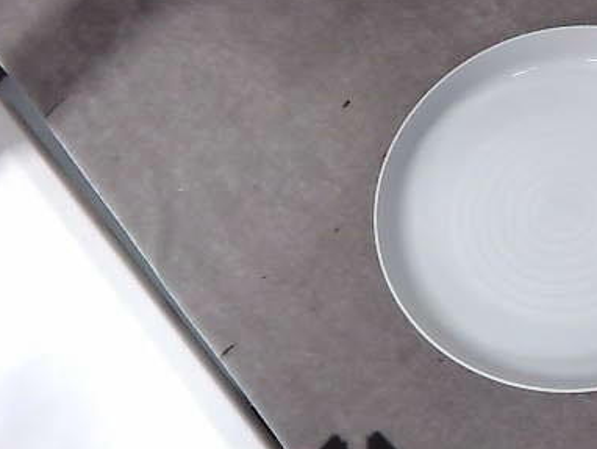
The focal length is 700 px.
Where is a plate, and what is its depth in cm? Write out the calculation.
Position in the image: (579, 190)
Opposite edges: (576, 27), (576, 391)
Size in the image = 391 − 27 = 364 px
Physical size ≈ 18.4 cm
Distance from the camera = focal length × physical size / size in the image = 700 × 18.4 / 364 = 35.4 cm
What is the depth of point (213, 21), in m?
0.458
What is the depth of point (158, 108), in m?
0.455
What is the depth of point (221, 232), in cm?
41.7
